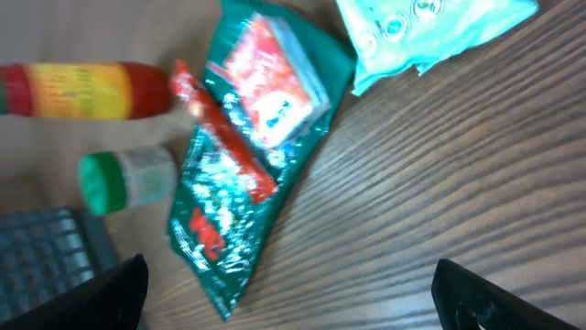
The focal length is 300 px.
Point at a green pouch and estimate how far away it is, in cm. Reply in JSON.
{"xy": [214, 206], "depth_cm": 29.4}
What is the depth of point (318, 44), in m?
0.190
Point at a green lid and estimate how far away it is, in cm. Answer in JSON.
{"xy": [101, 170], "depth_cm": 28.9}
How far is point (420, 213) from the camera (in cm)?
18.4
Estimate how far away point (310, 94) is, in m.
0.177
